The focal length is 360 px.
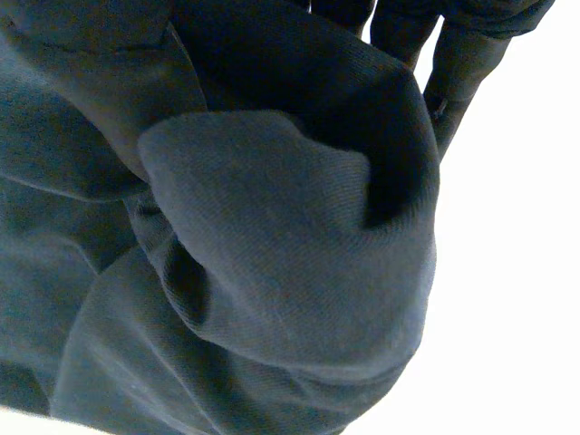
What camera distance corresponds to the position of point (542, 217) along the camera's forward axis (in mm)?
532

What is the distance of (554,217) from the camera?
0.532 m

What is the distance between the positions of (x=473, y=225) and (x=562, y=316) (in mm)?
164

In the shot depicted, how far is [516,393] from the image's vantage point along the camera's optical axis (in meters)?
0.448

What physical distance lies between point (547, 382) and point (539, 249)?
0.588ft

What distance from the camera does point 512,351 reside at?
0.467 m

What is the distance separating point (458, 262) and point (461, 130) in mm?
230

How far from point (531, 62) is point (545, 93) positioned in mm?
72

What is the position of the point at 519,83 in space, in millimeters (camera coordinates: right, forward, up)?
(413, 626, 232)

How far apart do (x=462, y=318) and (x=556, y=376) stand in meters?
0.129

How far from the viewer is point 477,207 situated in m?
0.543

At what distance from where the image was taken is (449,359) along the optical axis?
466 mm

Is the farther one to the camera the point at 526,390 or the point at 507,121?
the point at 507,121

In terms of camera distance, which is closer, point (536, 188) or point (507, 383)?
point (507, 383)

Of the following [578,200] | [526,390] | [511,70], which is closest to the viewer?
[526,390]

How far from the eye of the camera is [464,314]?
0.487 meters

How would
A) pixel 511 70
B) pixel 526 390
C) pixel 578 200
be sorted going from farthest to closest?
pixel 511 70
pixel 578 200
pixel 526 390

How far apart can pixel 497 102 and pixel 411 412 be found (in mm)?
516

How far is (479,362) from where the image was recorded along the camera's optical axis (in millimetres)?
463

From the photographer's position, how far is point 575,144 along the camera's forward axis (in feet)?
1.887

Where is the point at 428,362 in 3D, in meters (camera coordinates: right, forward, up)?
(0.186, 0.466, -0.194)

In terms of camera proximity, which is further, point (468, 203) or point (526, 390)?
point (468, 203)

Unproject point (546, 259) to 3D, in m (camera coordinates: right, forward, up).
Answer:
(0.373, 0.509, -0.065)
